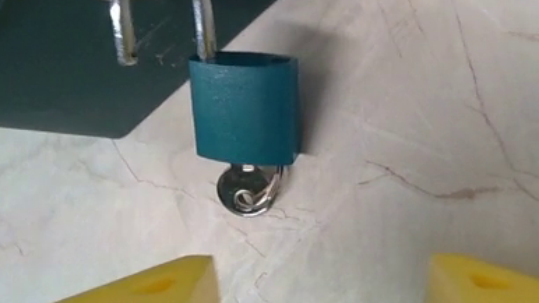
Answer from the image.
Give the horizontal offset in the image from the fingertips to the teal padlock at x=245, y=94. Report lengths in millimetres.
For the teal padlock at x=245, y=94: 16 millimetres left.
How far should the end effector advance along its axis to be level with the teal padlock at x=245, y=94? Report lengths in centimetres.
3.5 centimetres.
